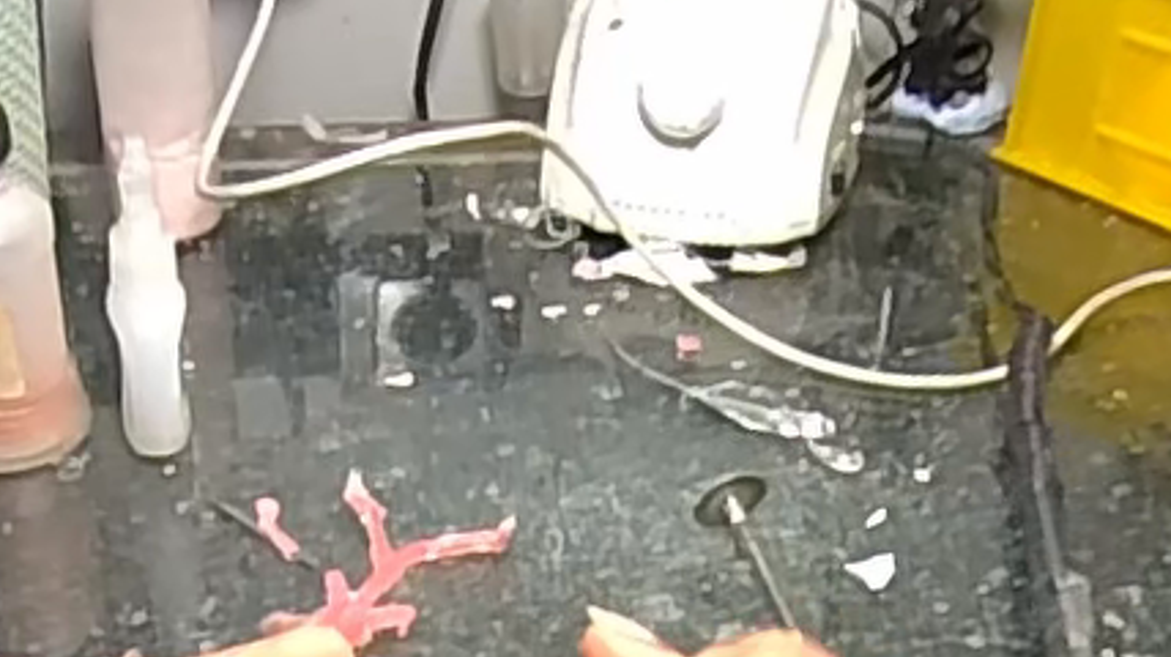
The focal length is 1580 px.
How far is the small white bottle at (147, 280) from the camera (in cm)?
42.3
